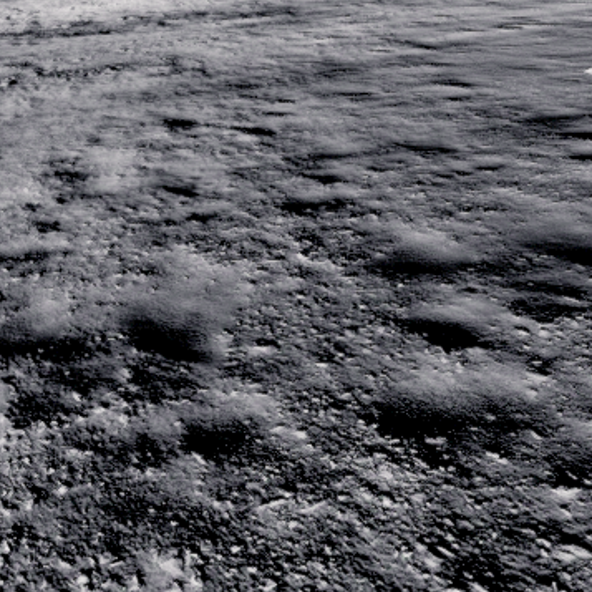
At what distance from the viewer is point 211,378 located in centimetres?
418

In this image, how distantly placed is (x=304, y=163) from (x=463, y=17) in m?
15.0

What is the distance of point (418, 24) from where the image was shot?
1927cm

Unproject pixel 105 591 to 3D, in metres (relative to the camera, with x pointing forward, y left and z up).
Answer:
(2.80, 0.98, -1.48)

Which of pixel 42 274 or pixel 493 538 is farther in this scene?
pixel 42 274

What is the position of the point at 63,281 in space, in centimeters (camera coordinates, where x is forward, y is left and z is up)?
(599, 269, 19)

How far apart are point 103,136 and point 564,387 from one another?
10420mm

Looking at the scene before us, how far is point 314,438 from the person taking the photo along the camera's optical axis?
3.53 meters

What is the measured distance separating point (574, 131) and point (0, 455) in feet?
29.1

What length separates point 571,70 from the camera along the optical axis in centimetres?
1179

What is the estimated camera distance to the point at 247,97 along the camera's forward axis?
12.8 meters

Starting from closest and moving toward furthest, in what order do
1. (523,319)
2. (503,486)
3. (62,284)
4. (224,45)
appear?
1. (503,486)
2. (523,319)
3. (62,284)
4. (224,45)

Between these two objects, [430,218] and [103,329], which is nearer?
[103,329]

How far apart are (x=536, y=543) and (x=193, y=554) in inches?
68.2

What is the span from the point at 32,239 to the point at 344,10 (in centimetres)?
2259

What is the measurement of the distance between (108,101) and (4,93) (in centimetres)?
511

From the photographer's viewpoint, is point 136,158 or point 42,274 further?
point 136,158

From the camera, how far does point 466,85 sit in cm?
1163

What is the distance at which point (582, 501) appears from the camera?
116 inches

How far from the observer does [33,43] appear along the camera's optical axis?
26361 millimetres

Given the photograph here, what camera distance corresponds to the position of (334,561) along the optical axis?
2810 mm

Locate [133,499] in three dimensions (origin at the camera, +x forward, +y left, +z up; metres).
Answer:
(3.27, 0.99, -1.21)

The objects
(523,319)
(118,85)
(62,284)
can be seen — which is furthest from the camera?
(118,85)
